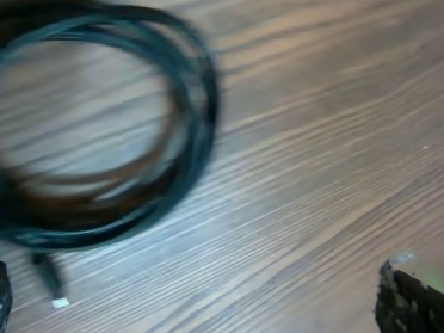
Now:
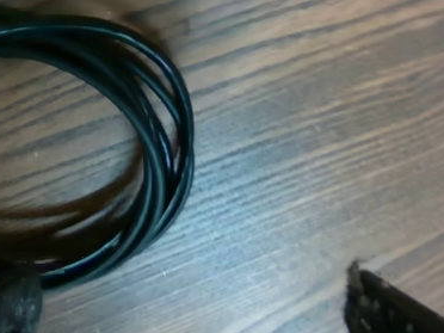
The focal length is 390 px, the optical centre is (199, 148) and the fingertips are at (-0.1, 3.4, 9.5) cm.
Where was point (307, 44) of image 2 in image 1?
[307, 36]
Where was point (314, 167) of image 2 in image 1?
[307, 137]
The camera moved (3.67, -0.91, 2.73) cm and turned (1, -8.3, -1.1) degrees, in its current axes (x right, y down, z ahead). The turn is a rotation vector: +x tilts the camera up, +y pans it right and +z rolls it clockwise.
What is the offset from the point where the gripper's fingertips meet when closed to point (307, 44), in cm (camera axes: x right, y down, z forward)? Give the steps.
Match in image 1: (307, 36)
Lens distortion: small
Corrected for the turn = (307, 36) rotated by (-1, 8.3, 1.1) degrees = (372, 40)
Parallax in x = 372 - 307 = 65 px
Pixels from centre = 372 - 199 = 173 px
Depth = (focal length * move right - pixels from centre * move ahead) / parallax = (390 * 3.67 - 173 * 2.73) / 65 = (1431.3 - 472.29) / 65 = 959.01 / 65 = 14.8 cm
Right of the camera = (x - centre x) * depth / focal length = (307 - 199) * 14.8 / 390 = 4.1 cm
Down from the camera = (y - centre y) * depth / focal length = (44 - 148) * 14.8 / 390 = -3.9 cm
Offset = (right, down, depth) - fingertips = (4.1, -3.9, 14.8) - (-0.1, 3.4, 9.5) = (4.2, -7.3, 5.3) cm
Would closing now pinch that exact spot? no
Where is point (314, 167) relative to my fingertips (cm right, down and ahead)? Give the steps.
Match in image 1: (307, 137)
Lens distortion: small
Corrected for the turn = (307, 137) rotated by (-1, 8.3, 1.1) degrees = (371, 146)
Parallax in x = 371 - 314 = 57 px
Pixels from centre = 371 - 199 = 172 px
Depth = (focal length * move right - pixels from centre * move ahead) / parallax = (390 * 3.67 - 172 * 2.73) / 57 = (1431.3 - 469.56) / 57 = 961.74 / 57 = 16.9 cm
Right of the camera = (x - centre x) * depth / focal length = (314 - 199) * 16.9 / 390 = 5.0 cm
Down from the camera = (y - centre y) * depth / focal length = (167 - 148) * 16.9 / 390 = 0.8 cm
Offset = (right, down, depth) - fingertips = (5.0, 0.8, 16.9) - (-0.1, 3.4, 9.5) = (5.1, -2.6, 7.4) cm
Would closing now pinch that exact spot? no
